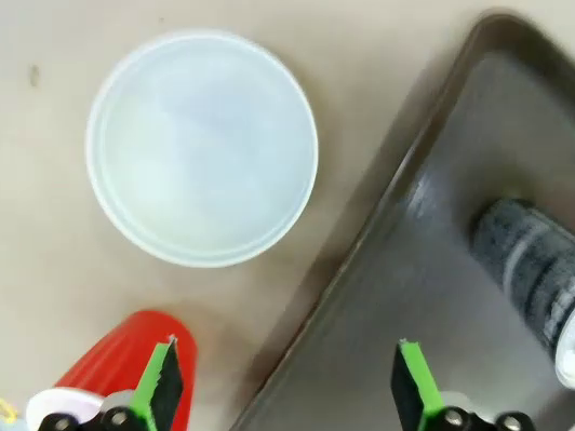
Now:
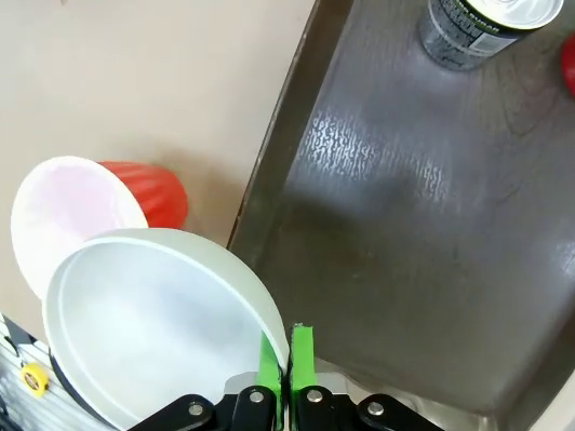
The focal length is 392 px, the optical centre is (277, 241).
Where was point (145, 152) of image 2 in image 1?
[150, 297]
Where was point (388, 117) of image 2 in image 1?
[416, 302]
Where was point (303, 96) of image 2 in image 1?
[337, 282]
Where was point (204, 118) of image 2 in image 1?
[222, 277]
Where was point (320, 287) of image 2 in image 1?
[321, 423]
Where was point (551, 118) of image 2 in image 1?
hidden
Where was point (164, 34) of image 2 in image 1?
[176, 169]
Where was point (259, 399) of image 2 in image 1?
on the gripper
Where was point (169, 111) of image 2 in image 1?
[180, 262]
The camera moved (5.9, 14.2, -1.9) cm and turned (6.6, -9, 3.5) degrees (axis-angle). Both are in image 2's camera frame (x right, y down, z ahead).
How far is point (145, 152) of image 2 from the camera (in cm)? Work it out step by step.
In image 1: (150, 297)
Lens distortion: too large to triangulate
Depth by eye ≈ 28.5 cm
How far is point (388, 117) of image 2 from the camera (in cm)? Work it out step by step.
In image 1: (416, 302)
Lens distortion: too large to triangulate
Depth by eye ≈ 24.1 cm
